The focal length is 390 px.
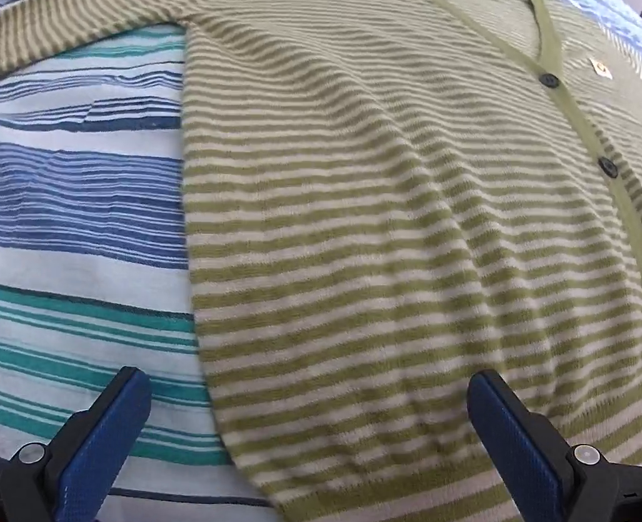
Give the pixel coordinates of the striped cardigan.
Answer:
(437,236)

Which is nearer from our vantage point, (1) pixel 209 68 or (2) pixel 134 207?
(2) pixel 134 207

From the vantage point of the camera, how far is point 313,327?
106mm

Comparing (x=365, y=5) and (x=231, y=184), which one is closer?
(x=231, y=184)

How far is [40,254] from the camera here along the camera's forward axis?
0.106m

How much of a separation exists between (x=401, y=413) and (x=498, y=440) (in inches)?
1.16

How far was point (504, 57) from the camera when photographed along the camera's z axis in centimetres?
21.5

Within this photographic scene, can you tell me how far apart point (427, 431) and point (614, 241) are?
0.124 meters

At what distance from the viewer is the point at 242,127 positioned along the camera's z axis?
0.445 ft

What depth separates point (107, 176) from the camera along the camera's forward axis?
4.85 inches

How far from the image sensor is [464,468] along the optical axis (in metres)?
0.099

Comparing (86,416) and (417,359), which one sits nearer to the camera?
(86,416)

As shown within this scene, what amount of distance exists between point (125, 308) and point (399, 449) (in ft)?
0.296

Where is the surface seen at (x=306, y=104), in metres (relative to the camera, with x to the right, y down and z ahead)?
(-0.006, -0.064, 0.148)

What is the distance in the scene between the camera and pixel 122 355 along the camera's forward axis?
0.099 metres

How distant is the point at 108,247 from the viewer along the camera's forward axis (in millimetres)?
111

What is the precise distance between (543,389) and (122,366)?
0.435 ft

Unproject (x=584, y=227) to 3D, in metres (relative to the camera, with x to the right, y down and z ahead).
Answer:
(0.114, -0.014, 0.138)
